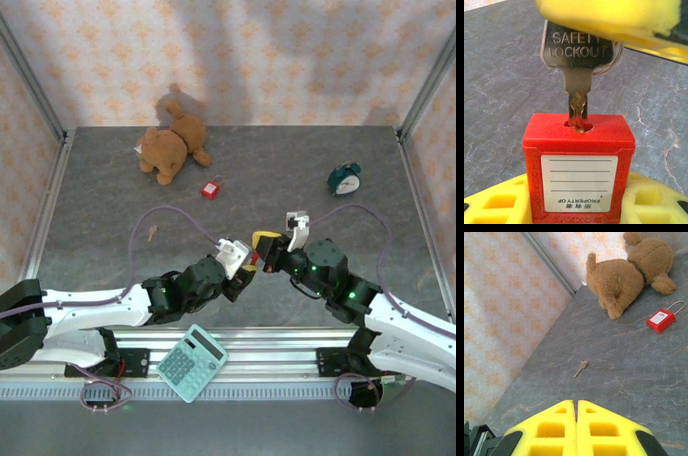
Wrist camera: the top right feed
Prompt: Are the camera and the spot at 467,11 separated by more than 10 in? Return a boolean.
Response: true

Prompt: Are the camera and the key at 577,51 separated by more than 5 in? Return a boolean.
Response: false

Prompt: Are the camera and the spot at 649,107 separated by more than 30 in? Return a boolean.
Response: false

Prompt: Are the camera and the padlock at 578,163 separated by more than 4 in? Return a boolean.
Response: false

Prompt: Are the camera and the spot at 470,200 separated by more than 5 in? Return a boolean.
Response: false

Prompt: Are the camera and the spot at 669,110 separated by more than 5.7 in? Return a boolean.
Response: true

